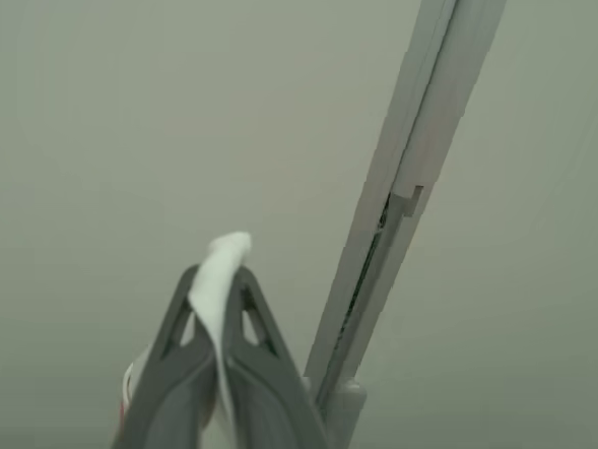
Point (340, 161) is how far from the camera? 39.7 cm
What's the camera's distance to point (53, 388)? 43.9 cm
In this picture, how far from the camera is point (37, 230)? 34.9 cm
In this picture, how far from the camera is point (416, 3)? 36.8 cm
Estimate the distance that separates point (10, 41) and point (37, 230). 13.2 cm
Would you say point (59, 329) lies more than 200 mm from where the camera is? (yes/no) yes
